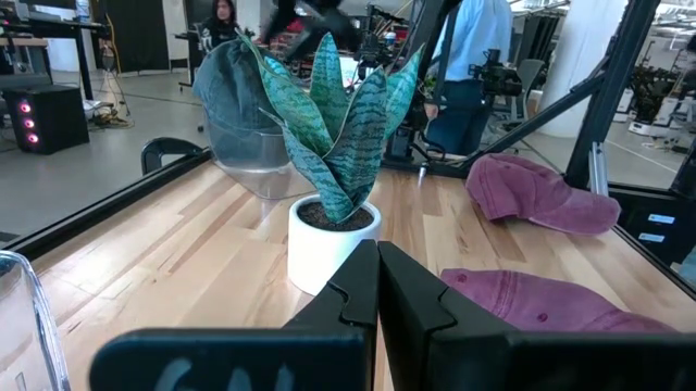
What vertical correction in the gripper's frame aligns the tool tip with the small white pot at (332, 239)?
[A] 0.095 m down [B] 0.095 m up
[A] 0.095 m down
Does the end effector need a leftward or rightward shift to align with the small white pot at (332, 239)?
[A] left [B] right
[A] left
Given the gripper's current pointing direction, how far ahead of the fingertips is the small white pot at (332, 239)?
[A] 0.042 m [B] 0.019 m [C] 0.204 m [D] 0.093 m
[C] 0.204 m
